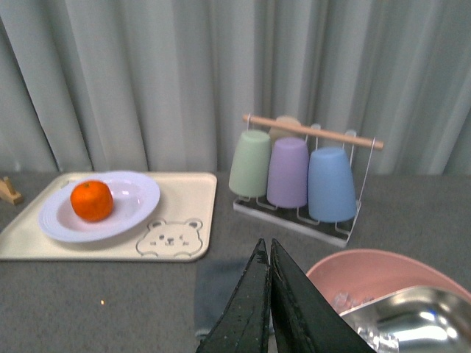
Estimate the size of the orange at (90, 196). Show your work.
True size ≈ 7.9 cm
Edges: (85, 181), (98, 220)
Apparent size = sqrt((98 - 85)^2 + (220 - 181)^2) = 41 px
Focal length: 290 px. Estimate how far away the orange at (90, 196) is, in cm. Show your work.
Distance = focal length * true size / apparent size = 290 * 7.9 / 41 = 55.9 cm
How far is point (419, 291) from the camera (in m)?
0.32
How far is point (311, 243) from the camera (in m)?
0.52
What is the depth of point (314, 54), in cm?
62.5
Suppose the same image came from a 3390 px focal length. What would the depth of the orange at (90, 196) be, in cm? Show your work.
Distance = focal length * true size / apparent size = 3390 * 7.9 / 41 = 653.2 cm
